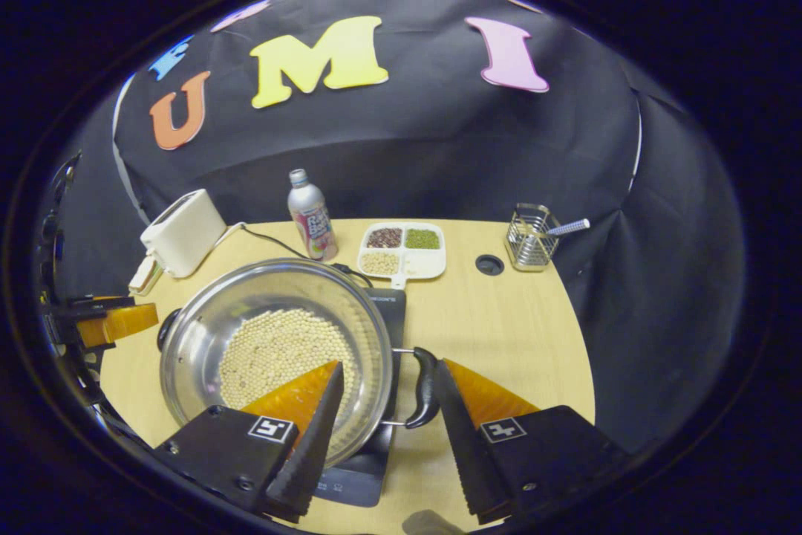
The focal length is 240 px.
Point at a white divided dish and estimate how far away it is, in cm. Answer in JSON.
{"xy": [420, 261], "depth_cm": 42.0}
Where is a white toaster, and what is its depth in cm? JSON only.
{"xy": [193, 236], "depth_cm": 45.7}
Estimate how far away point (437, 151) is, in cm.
47.7
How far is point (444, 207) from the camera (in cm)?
59.4
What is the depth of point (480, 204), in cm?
57.0
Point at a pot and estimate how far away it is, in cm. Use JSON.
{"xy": [285, 283], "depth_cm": 26.7}
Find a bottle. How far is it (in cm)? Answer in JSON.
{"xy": [305, 198], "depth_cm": 36.5}
